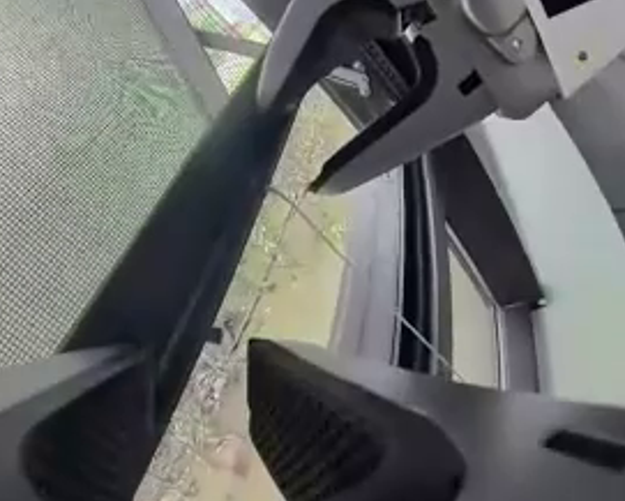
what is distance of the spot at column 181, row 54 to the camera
49.4cm.

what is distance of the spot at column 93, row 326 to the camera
9.2cm.

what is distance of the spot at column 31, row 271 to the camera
27.4cm.

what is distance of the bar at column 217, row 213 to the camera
12.9cm.

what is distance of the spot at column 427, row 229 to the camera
35.7cm.

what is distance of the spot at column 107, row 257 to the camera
36.6cm.

